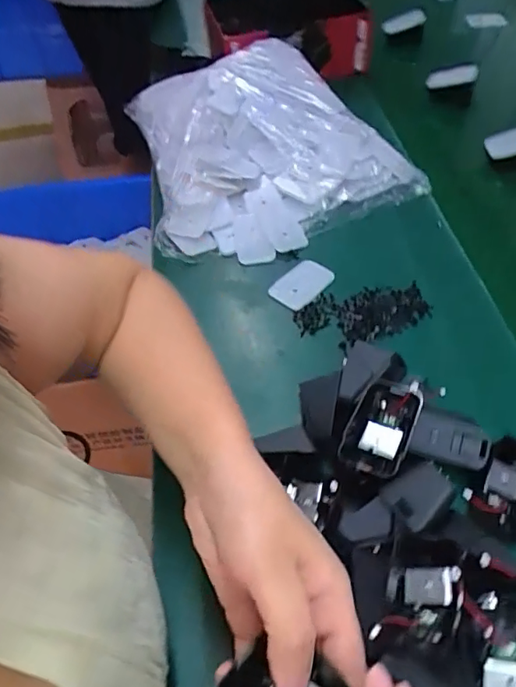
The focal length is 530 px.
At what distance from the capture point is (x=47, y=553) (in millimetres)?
215

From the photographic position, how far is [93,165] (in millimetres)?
2067

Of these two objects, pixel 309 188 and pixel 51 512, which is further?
pixel 309 188

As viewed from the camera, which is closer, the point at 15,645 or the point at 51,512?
the point at 15,645

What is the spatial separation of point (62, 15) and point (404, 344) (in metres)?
1.157

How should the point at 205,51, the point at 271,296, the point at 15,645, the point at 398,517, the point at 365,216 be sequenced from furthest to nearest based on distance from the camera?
the point at 205,51, the point at 365,216, the point at 271,296, the point at 398,517, the point at 15,645

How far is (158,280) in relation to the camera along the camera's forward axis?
380 mm

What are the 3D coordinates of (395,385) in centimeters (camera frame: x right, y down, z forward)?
(10.4, 3.2, 39.8)

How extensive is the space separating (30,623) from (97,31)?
1236 millimetres

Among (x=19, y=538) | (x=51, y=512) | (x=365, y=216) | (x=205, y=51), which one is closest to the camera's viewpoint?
(x=19, y=538)

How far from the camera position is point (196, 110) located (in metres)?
0.686

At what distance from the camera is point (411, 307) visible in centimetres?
54.1

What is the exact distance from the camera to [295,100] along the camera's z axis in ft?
2.236

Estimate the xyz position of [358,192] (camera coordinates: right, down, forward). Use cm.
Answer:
(12.5, -18.6, 64.9)

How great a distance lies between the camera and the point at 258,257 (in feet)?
1.985

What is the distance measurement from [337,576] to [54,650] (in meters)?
0.116

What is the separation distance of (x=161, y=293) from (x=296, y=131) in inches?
15.50

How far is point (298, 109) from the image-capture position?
681mm

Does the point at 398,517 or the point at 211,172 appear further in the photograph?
the point at 211,172

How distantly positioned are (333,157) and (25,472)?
1.746 feet

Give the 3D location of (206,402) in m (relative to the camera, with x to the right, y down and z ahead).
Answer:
(-0.028, 0.032, 0.283)

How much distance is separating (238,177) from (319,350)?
0.870ft

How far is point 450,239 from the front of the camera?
2.114ft
